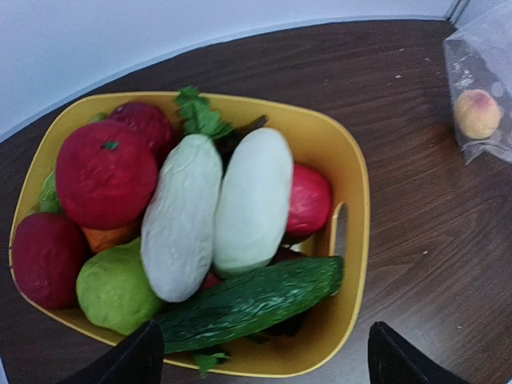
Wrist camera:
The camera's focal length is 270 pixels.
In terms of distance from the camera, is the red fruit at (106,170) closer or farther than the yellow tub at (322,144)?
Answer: closer
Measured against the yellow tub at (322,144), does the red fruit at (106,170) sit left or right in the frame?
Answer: left
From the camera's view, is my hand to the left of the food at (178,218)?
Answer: no
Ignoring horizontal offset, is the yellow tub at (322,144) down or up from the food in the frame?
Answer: up
